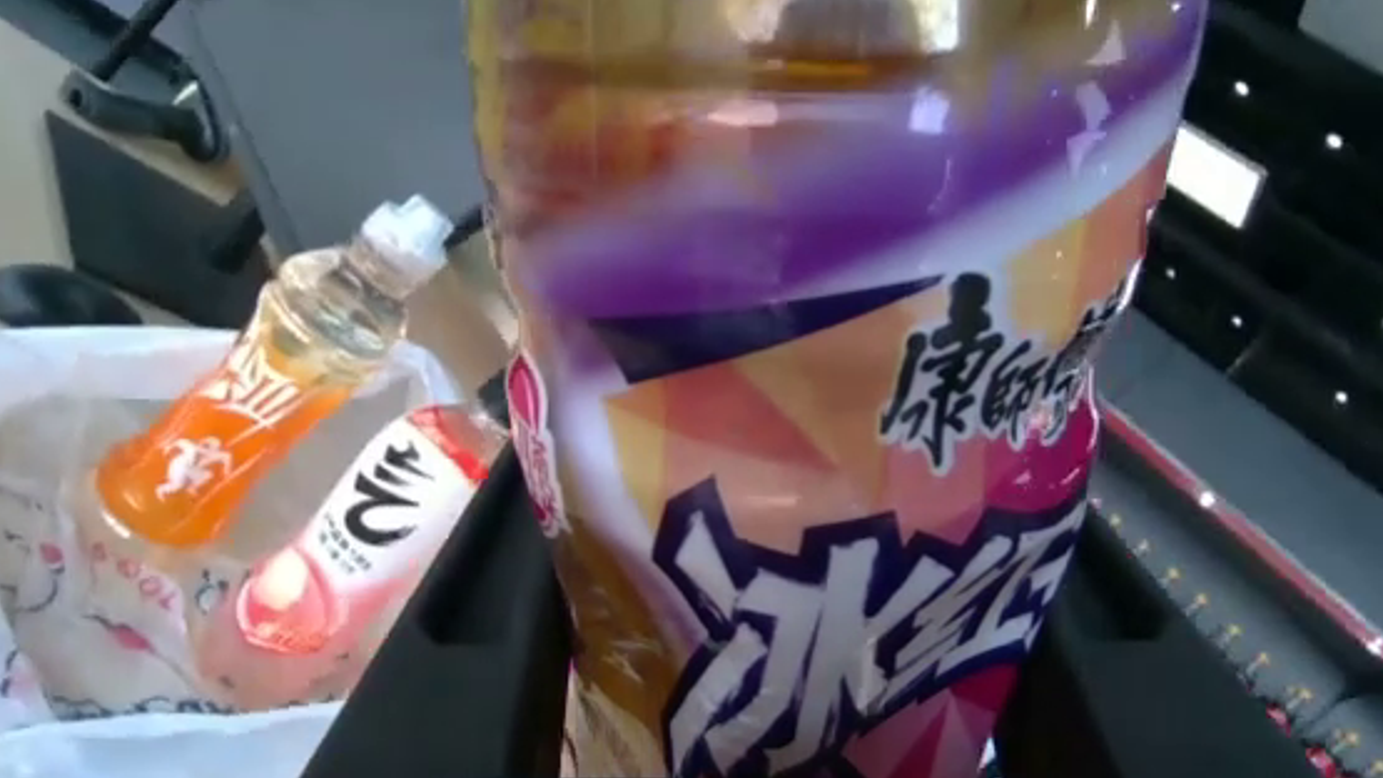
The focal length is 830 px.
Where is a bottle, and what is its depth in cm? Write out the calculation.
Pixel: (290, 627)
Opposite edges: (231, 702), (487, 419)
Apparent size = sqrt((487 - 231)**2 + (702 - 419)**2) = 382 px
Physical size ~ 17.5 cm
Depth = focal length * physical size / apparent size = 830 * 17.5 / 382 = 38.0 cm
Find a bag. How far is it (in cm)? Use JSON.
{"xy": [28, 726], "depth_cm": 29.8}
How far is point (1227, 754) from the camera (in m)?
0.07
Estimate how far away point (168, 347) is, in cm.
41.9
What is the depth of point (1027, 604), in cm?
8.0
